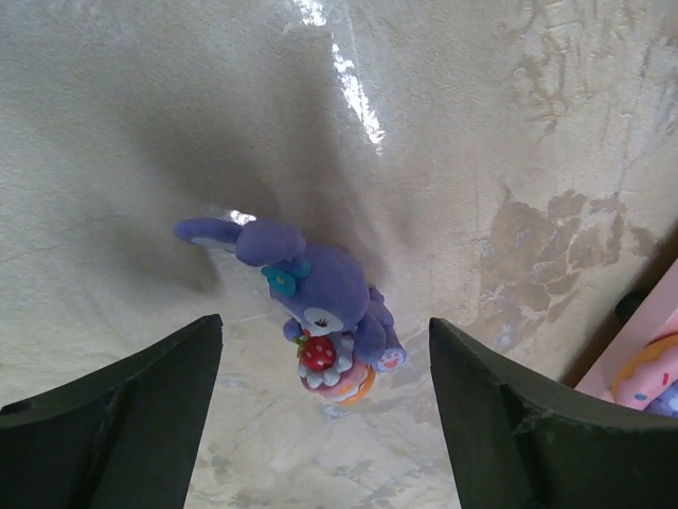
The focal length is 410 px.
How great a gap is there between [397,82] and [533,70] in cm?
5.0

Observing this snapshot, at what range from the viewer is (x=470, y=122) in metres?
0.15

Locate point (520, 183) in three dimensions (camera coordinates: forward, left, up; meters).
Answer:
(0.168, -0.071, 0.030)

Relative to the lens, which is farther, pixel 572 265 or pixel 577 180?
pixel 572 265

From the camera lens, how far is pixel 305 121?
130mm

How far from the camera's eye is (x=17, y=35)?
10.0 cm

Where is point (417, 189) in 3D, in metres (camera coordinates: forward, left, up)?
(0.156, -0.027, 0.026)

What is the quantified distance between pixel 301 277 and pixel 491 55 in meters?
0.10

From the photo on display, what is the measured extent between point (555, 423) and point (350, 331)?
91 mm

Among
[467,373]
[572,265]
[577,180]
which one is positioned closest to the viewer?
[467,373]

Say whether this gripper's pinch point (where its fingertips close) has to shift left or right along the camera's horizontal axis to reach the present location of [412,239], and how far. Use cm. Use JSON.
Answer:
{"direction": "right", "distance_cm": 3.6}

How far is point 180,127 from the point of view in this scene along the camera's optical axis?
0.12m

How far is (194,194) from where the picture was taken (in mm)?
134

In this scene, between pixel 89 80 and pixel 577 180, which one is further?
pixel 577 180

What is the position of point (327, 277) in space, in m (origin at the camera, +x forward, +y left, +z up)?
(0.134, 0.006, -0.006)

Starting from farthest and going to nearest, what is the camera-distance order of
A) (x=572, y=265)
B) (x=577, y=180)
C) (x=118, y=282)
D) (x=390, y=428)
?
(x=390, y=428), (x=572, y=265), (x=577, y=180), (x=118, y=282)

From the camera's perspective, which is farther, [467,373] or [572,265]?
[572,265]

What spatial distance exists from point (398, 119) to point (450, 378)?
8.4 centimetres

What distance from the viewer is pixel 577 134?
161 millimetres

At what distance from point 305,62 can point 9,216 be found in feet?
0.33

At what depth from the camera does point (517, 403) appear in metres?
0.07

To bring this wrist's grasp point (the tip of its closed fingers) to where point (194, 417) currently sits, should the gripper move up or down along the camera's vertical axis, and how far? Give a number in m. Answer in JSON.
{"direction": "down", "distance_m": 0.022}

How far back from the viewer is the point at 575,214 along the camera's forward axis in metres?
0.19

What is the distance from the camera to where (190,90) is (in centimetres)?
11.6

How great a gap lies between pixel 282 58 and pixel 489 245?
0.12 metres

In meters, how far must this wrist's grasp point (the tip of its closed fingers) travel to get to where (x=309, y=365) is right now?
0.01

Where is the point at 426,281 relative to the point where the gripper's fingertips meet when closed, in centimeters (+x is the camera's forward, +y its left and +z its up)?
(3.8, -4.4, 1.4)
